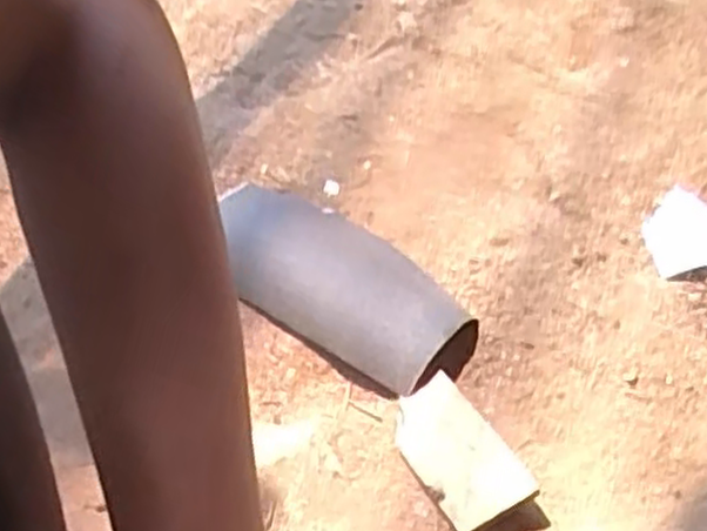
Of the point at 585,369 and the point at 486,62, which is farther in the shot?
the point at 486,62

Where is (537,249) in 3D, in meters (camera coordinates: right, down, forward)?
(0.157, -0.013, 0.772)

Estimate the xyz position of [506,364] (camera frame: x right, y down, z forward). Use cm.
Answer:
(11.8, 7.6, 69.0)

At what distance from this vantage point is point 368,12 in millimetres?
948

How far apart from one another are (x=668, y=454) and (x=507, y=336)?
0.499 ft

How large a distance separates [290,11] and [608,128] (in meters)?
0.336

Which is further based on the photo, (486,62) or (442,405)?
(486,62)

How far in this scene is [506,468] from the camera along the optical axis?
0.615m

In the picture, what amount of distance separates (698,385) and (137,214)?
20.47 inches

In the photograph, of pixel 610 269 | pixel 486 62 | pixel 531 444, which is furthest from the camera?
pixel 486 62

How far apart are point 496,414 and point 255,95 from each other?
417 millimetres

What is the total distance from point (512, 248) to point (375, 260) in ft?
0.388

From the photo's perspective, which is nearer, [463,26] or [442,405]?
[442,405]

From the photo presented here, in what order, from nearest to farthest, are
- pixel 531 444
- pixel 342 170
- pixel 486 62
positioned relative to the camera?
pixel 531 444 → pixel 342 170 → pixel 486 62

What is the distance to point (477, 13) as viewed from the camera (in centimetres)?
96.4

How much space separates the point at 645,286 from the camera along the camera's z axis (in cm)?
75.3

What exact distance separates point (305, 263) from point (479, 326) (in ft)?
0.483

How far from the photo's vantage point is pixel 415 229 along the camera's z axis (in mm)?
790

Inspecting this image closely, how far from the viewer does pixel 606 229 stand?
78.6 centimetres

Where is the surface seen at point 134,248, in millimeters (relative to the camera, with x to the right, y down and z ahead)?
(-67, -5, 294)

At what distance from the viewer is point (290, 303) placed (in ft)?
2.372

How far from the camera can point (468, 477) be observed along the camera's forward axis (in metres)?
0.614

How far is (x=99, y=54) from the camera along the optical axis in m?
0.296
